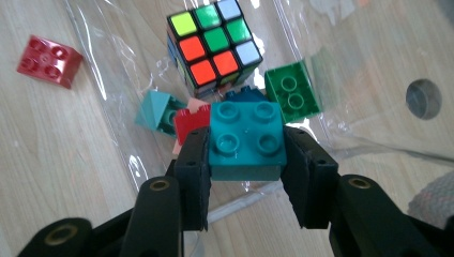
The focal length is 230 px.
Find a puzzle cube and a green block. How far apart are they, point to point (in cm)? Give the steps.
Puzzle cube: pixel (214, 45), depth ≈ 16.7 cm
Green block: pixel (292, 92), depth ≈ 19.5 cm
Offset in the image plane ≈ 7.1 cm
Depth offset = 19.5 − 16.7 = 2.8 cm
Straight-line distance = √(offset in the image plane² + depth offset²) = √(7.1² + 2.8²) = 7.6 cm
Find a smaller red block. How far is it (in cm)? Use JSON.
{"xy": [188, 118], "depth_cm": 15.5}
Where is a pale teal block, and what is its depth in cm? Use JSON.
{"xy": [154, 110], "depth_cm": 18.6}
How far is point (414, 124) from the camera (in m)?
0.265
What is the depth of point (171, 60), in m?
0.217
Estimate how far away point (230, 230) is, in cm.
21.7
